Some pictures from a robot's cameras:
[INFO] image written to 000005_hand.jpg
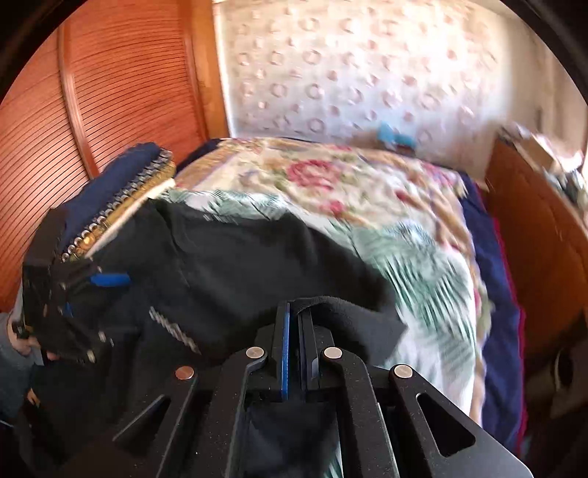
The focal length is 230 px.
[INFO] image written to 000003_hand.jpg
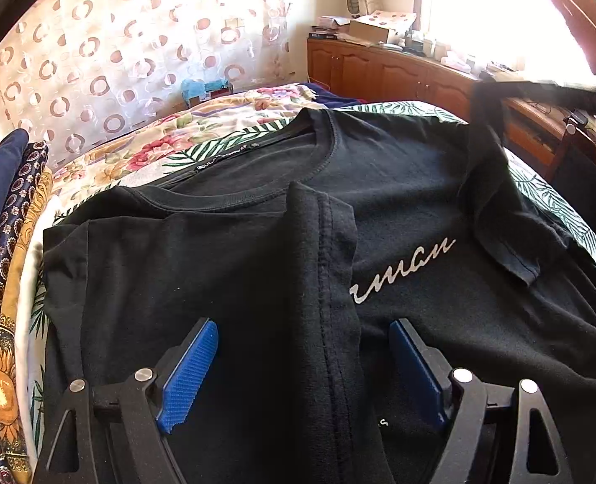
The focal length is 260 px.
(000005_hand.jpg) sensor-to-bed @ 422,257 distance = 227 mm
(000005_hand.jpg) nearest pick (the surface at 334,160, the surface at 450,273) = the surface at 450,273
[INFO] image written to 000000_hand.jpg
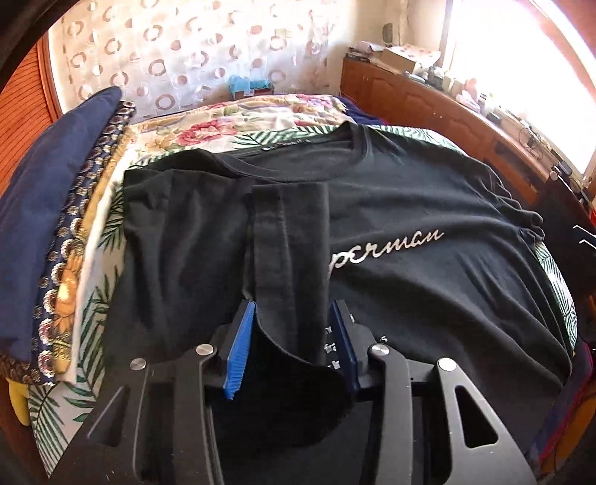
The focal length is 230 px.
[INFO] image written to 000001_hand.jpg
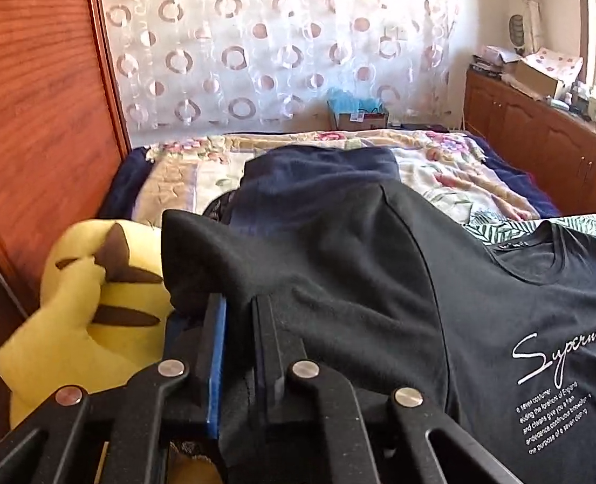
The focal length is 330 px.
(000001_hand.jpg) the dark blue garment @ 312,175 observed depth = 283 mm
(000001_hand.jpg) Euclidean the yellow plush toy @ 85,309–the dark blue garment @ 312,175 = 265 mm
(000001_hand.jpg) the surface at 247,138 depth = 1223 mm
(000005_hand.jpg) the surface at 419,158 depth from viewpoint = 1493 mm
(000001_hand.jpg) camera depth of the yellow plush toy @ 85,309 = 291 mm
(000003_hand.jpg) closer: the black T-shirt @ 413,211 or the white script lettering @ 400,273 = the white script lettering
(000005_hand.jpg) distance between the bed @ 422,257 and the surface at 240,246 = 208 mm
